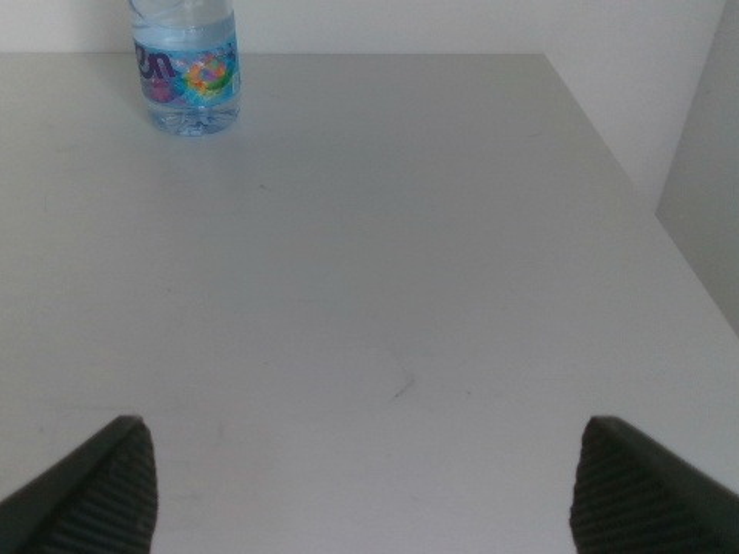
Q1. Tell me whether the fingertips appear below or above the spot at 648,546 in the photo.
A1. The fingertips appear above the spot at 648,546 in the photo.

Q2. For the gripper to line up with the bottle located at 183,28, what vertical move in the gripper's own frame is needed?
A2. That's 6.9 centimeters up, gripper frame.

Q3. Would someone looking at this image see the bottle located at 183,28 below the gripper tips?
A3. No.

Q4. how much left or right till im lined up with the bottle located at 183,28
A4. That's 10.0 centimeters left.

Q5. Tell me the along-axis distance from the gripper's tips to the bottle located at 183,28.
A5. The bottle located at 183,28 is 36.0 centimeters ahead.

